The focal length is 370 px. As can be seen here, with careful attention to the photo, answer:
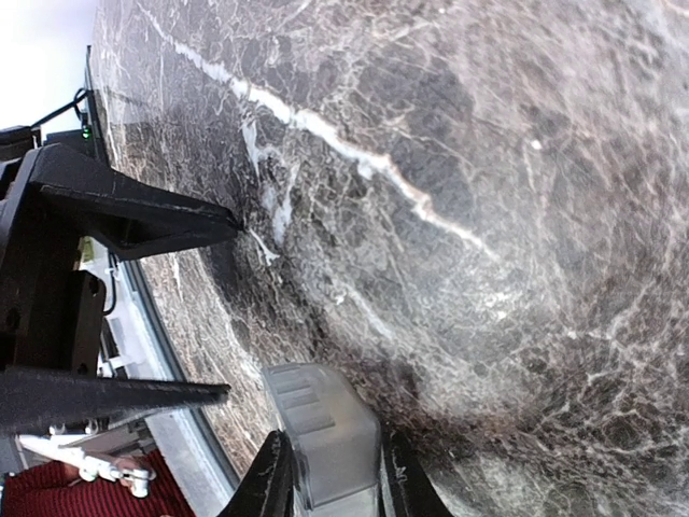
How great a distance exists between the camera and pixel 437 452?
0.084 metres

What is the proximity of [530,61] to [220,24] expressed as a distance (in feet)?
0.378

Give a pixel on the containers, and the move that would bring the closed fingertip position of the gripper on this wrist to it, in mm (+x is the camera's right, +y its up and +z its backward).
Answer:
(323,425), offset (-3, 13, 12)

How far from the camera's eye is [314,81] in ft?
0.287

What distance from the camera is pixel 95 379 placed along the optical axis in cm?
8.8

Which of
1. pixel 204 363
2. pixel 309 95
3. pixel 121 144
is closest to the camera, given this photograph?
pixel 309 95

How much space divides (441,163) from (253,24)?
81 millimetres

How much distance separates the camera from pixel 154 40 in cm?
17.3

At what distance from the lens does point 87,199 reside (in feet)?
0.344

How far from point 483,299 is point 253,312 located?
0.096 metres

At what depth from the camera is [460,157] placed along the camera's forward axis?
0.211 ft

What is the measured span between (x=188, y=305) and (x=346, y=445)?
6.02 inches

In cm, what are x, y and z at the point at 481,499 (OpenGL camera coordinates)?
(3.8, -6.2, -7.6)

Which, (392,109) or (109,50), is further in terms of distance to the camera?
(109,50)

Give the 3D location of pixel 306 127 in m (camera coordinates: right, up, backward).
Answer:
(-0.007, 0.035, -0.094)

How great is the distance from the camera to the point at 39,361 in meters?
0.106

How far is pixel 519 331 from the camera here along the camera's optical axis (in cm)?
6.2

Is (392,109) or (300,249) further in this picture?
(300,249)
